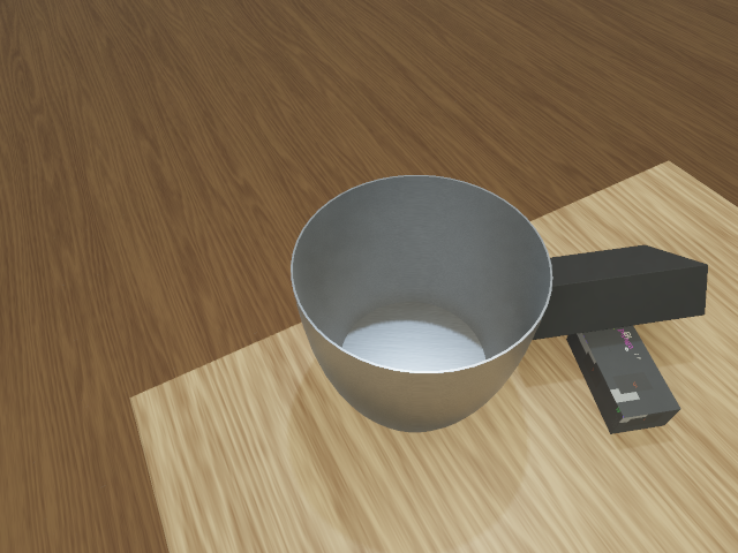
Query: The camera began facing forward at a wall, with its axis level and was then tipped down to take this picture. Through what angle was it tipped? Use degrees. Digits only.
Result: 51
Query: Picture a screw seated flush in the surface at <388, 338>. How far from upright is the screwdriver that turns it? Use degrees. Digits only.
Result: 0
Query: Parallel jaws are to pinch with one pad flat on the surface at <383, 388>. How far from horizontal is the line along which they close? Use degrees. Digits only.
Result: 2
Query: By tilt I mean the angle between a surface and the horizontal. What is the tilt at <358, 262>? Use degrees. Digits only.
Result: 80
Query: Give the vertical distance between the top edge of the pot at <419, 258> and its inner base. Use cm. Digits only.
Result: 14.7
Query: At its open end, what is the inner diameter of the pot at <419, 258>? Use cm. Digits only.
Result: 18.4
